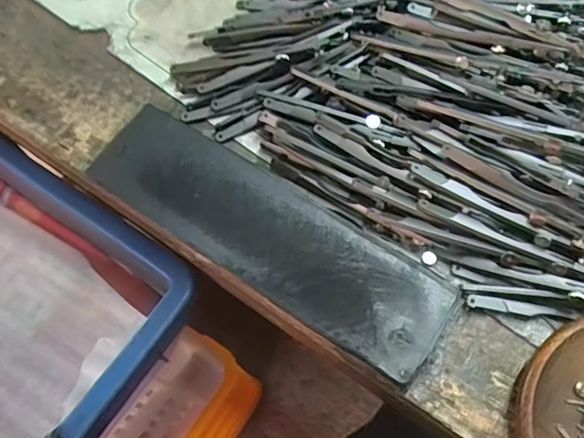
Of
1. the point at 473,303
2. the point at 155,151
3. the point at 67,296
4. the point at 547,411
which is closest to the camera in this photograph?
the point at 547,411

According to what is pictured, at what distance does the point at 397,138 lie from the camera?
0.29m

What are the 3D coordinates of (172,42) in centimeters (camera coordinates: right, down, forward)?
(-8.1, -12.0, 35.2)

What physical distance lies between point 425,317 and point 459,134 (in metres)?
0.10

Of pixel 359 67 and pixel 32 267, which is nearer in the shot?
pixel 359 67

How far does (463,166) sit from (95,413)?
9.62 inches

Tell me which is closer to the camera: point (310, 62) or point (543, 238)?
point (543, 238)

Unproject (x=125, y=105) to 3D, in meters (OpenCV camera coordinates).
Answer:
(-0.107, -0.072, 0.333)

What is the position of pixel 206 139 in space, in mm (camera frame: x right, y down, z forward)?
(-52, -48, 314)

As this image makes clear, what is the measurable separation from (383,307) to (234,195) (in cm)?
10.0

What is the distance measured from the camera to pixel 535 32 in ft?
0.95

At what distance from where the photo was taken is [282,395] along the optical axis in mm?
857

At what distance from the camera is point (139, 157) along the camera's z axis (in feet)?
0.98

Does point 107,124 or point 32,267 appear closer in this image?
point 107,124

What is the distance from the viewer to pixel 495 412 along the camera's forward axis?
0.821 feet

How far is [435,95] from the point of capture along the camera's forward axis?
29.5 centimetres

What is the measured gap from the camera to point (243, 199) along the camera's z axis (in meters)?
0.29

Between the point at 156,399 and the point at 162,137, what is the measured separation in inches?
10.99

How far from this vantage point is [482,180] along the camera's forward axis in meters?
0.27

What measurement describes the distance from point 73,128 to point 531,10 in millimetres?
281

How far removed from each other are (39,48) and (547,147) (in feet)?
1.07

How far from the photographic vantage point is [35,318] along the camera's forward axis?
39.0 centimetres

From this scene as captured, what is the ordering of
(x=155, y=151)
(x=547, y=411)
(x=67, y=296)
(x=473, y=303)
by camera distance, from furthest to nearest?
(x=67, y=296) > (x=155, y=151) > (x=473, y=303) > (x=547, y=411)
